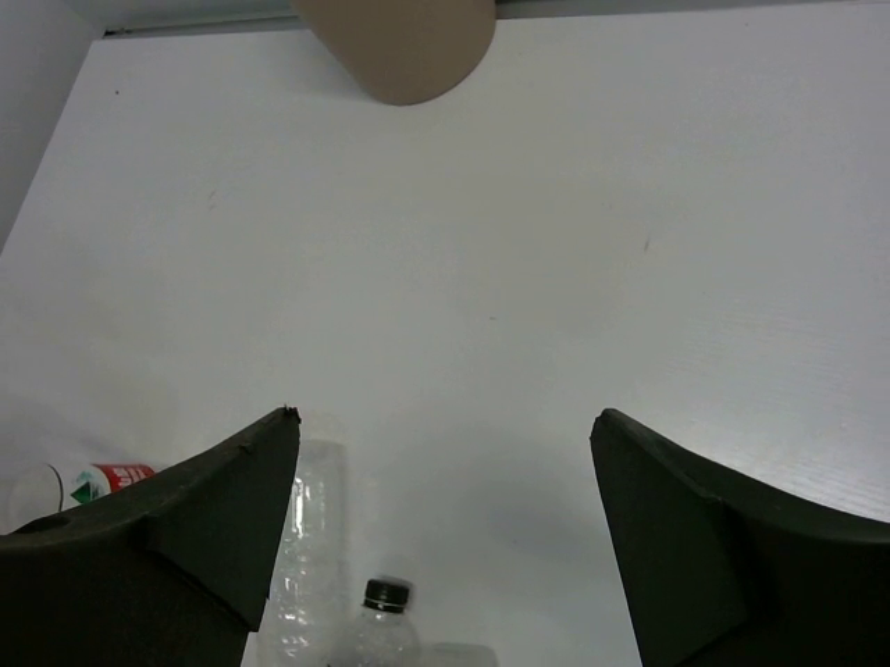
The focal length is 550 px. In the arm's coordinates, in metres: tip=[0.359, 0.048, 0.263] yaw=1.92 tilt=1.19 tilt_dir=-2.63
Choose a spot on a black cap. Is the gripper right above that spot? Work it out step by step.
Black cap: pixel (384, 596)
Going straight down, the gripper lands at: (590, 475)
Gap right in the picture ≈ -0.150 m
Gap up in the picture ≈ -0.084 m
Picture right, in the arm's axes = (cos(yaw), sin(yaw)) = (cos(1.92), sin(1.92)) = (-0.342, 0.940)
Picture up, in the arm's axes = (-sin(yaw), cos(yaw)) = (-0.940, -0.342)
Move = gap right × picture right + gap up × picture up = -0.150 × (-0.342, 0.940) + (-0.084) × (-0.940, -0.342) = (0.130, -0.112) m
Goal = tip + move = (0.359, 0.048) + (0.130, -0.112) = (0.489, -0.064) m
Distance to move = √(0.130² + (-0.112)²) = 0.172 m
Lined up (within 0.02 m)? 0.172 ≥ 0.02, so no
